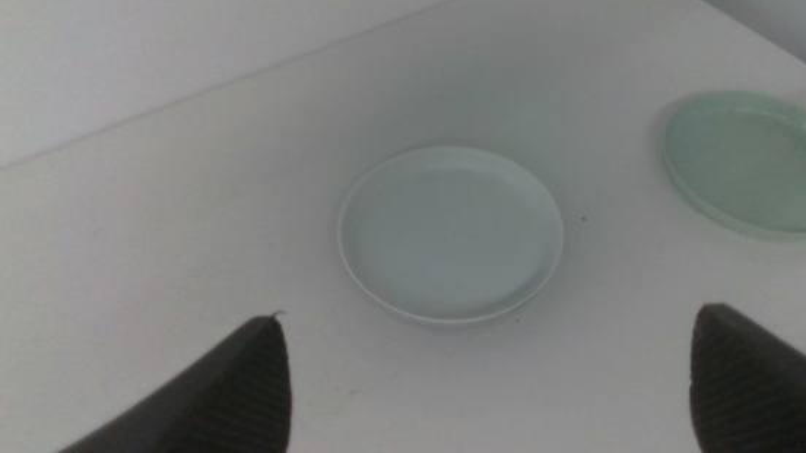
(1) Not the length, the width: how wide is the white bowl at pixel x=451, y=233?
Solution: 18.8 centimeters
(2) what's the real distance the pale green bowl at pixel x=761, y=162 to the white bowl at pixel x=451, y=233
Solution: 31.0 centimeters
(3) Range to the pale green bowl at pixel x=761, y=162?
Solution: 63.7 centimeters
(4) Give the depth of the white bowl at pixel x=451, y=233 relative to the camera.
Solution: 56.7 centimeters
